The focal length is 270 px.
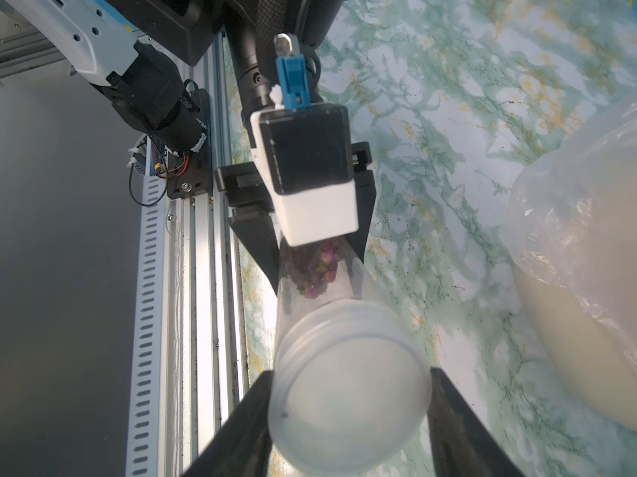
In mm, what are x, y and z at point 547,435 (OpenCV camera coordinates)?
(242, 195, 266)

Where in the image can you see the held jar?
(329,297)

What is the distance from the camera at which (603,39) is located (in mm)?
388

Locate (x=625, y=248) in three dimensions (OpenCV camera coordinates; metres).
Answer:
(0.142, 0.005, 0.111)

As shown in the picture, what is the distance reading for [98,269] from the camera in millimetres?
422

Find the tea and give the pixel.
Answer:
(311,268)

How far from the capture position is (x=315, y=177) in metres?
0.095

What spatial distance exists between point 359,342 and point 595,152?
15.7 centimetres

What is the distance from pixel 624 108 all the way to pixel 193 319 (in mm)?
437

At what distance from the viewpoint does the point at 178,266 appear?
1.307 feet

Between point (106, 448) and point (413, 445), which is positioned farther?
point (106, 448)

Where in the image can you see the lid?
(349, 388)

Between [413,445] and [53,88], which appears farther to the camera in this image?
[53,88]

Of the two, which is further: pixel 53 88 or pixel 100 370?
pixel 53 88

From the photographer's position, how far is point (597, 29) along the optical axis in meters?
0.395

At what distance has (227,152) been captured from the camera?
45.3 centimetres

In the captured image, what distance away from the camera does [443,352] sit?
306mm

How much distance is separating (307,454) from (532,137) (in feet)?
1.527

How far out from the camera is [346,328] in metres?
0.074

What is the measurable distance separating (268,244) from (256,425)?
4.46 inches
